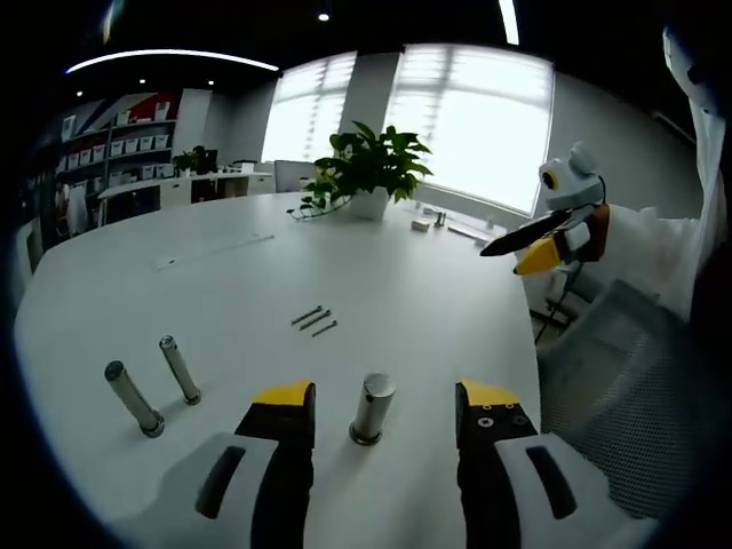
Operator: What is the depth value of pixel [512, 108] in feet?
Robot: 5.6
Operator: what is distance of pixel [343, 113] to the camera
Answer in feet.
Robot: 8.2
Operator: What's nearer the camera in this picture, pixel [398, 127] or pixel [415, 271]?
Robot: pixel [415, 271]
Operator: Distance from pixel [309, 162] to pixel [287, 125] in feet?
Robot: 7.7
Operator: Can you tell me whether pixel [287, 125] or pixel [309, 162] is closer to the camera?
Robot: pixel [309, 162]
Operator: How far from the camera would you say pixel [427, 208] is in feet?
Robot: 4.4
